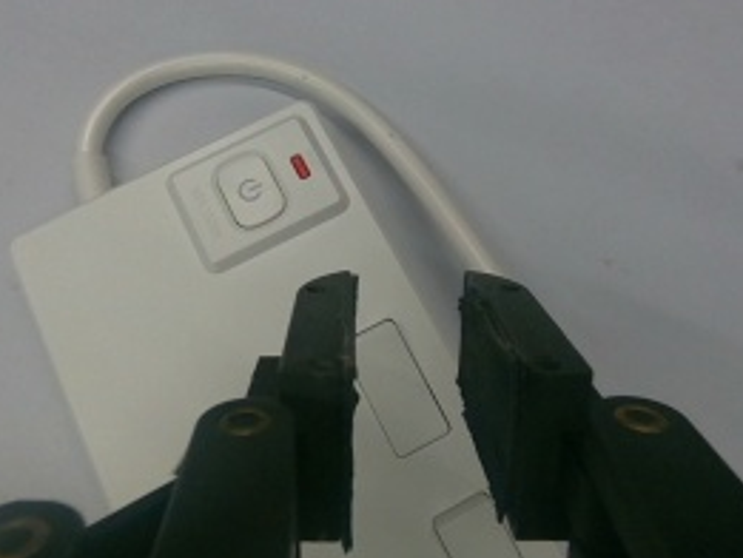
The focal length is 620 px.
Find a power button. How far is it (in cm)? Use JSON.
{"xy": [251, 195], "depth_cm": 15.1}
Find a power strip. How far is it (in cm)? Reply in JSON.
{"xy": [166, 274], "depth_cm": 14.9}
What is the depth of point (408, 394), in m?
0.141
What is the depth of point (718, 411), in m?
0.162
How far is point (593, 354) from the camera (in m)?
0.166
